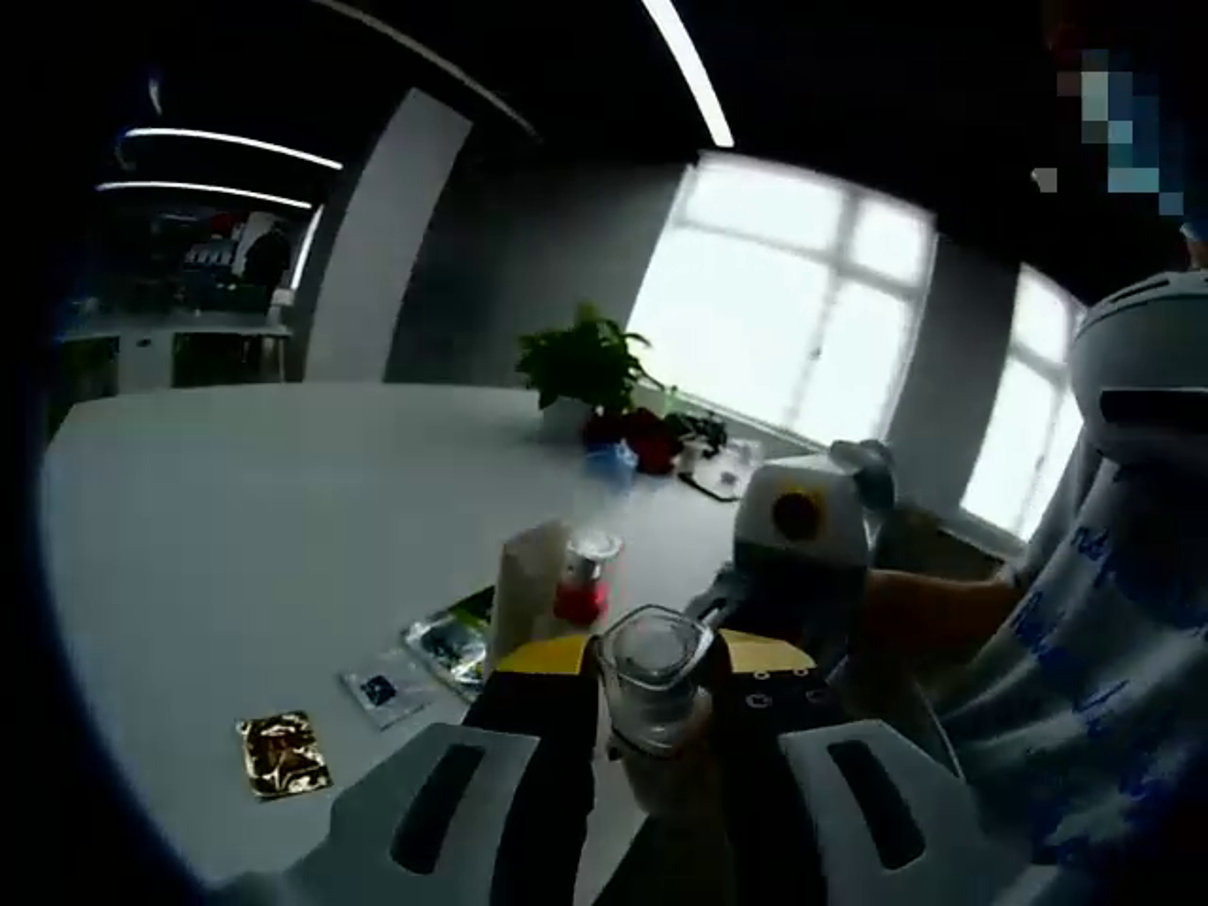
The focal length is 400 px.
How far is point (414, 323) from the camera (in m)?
2.877
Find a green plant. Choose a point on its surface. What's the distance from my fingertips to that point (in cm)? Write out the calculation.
Where the fingertips would meet: pixel (635, 620), depth ≈ 12.4 cm
Green plant: pixel (586, 363), depth ≈ 99.5 cm
Forward = object depth - fingertip depth = 99.5 - 12.4 = 87.1 cm
Right of the fingertips ≈ -14.5 cm
Down from the fingertips ≈ -31.4 cm
Straight-line distance = √(forward² + right² + down²) = √(87.1² + (-14.5)² + (-31.4)²) = 93.7 cm
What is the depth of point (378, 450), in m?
0.603
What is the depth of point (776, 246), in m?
2.069
